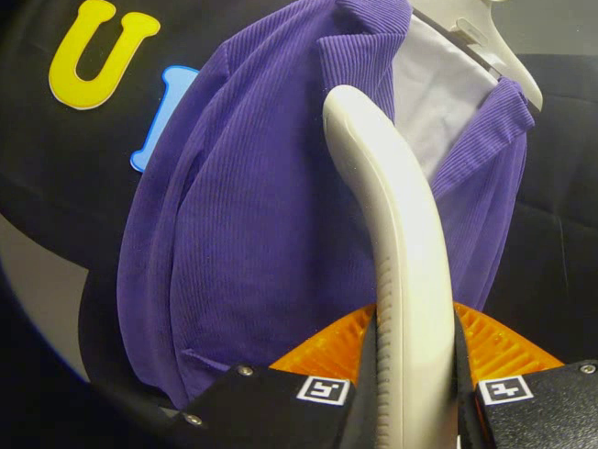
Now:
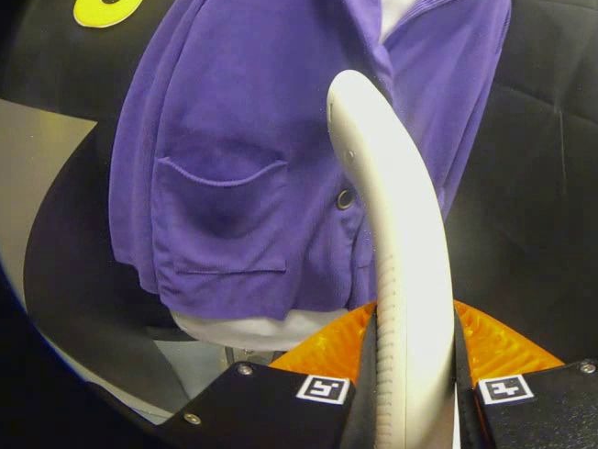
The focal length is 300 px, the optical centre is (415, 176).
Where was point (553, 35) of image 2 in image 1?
[547, 134]
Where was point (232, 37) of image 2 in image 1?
[228, 242]
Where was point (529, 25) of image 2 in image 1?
hidden
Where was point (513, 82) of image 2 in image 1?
hidden
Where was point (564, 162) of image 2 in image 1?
[566, 271]
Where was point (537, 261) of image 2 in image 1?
hidden
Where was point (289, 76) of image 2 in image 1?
[303, 282]
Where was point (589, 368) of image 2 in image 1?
on the gripper
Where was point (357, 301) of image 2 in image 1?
hidden
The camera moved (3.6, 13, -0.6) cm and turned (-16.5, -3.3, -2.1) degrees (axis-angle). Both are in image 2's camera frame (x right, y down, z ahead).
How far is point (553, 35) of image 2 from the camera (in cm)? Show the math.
Match in image 1: (547, 134)
Lens distortion: too large to triangulate
Depth by eye ≈ 74.6 cm
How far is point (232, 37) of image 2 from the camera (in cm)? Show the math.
Match in image 1: (228, 242)
Lens distortion: too large to triangulate
Depth by eye ≈ 19.5 cm
